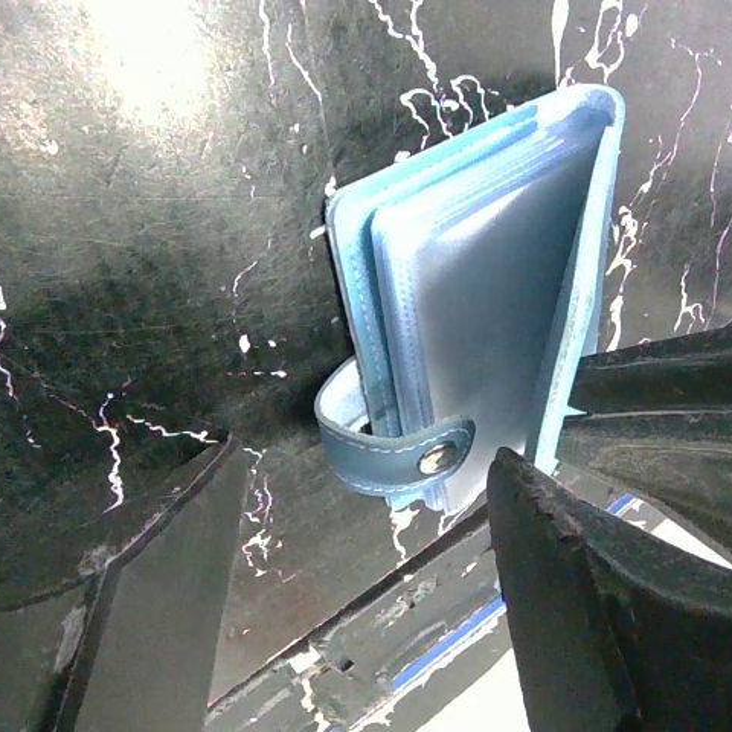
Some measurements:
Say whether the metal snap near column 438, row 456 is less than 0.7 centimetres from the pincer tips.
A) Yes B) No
B) No
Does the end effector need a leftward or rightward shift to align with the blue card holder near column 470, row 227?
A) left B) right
B) right
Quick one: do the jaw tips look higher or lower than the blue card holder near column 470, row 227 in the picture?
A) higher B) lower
B) lower
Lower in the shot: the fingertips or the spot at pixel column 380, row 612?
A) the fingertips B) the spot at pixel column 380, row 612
B) the spot at pixel column 380, row 612
